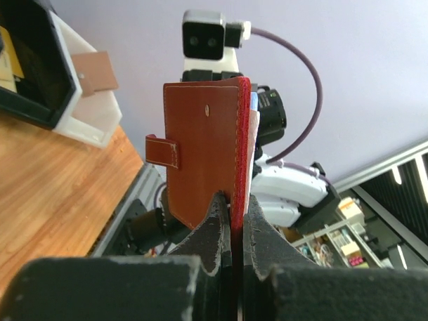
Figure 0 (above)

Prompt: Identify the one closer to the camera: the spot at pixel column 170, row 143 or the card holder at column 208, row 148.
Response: the card holder at column 208, row 148

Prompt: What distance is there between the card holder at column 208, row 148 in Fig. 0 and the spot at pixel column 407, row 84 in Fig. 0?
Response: 0.819 m

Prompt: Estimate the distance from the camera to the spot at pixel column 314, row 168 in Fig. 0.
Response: 0.562 m

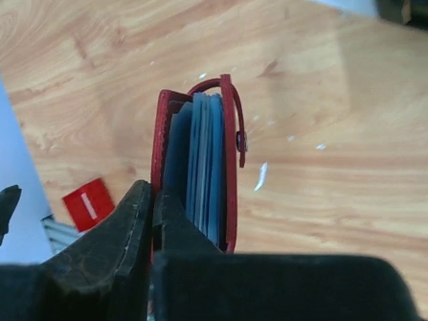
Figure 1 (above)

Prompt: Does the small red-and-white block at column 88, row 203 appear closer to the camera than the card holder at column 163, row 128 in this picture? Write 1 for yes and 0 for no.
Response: 0

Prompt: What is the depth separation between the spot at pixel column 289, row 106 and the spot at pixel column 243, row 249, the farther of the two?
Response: 0.106 m

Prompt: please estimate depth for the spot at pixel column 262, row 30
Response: 0.315 m

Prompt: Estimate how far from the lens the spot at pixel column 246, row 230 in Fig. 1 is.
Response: 0.419 m

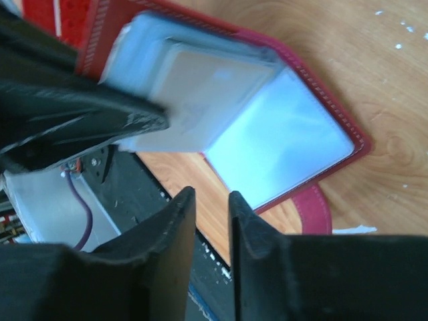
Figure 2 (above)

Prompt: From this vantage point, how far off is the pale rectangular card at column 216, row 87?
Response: 0.146 m

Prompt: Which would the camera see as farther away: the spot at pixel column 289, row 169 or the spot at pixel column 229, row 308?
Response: the spot at pixel column 229, row 308

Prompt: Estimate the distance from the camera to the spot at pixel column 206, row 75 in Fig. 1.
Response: 0.375 m

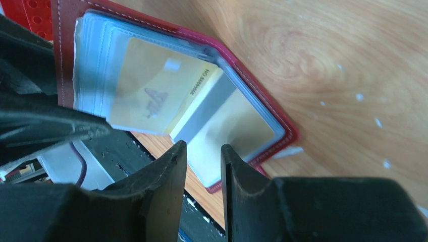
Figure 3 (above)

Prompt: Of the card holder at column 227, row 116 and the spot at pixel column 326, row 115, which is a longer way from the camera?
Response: the card holder at column 227, row 116

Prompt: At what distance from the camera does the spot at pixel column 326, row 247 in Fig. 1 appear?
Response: 0.360 m

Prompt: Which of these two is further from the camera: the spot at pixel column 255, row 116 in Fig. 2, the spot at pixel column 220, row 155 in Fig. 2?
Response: the spot at pixel column 220, row 155 in Fig. 2

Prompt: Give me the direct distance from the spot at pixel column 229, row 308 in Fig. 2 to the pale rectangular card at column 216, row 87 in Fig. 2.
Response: 0.212 m

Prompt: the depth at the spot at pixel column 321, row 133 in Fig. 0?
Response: 0.793 m

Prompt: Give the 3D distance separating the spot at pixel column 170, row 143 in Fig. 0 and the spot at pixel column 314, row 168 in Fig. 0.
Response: 0.452 m

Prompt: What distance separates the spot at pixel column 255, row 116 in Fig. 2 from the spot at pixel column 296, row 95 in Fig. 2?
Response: 0.029 m

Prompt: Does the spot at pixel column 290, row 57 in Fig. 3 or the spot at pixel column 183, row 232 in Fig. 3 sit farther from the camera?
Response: the spot at pixel column 183, row 232 in Fig. 3

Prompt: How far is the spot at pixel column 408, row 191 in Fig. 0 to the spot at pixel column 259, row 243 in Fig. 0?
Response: 4.797 m

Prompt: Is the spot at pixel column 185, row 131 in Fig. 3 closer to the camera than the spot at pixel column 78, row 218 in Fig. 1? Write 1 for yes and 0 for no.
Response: 1

